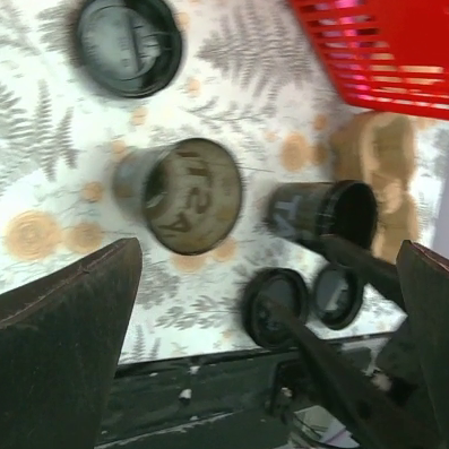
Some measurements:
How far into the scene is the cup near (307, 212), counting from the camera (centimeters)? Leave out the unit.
43.9
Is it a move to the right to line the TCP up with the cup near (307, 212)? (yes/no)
yes
